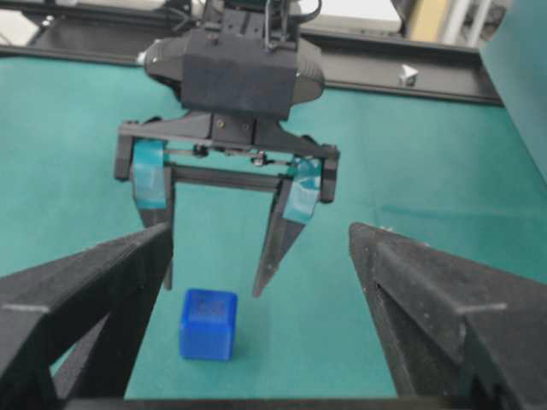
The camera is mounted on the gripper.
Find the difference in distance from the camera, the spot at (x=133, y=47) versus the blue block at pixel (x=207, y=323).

approx. 14.9 inches

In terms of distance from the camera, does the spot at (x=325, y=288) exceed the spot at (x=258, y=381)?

yes

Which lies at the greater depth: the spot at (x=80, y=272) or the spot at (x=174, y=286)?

the spot at (x=174, y=286)

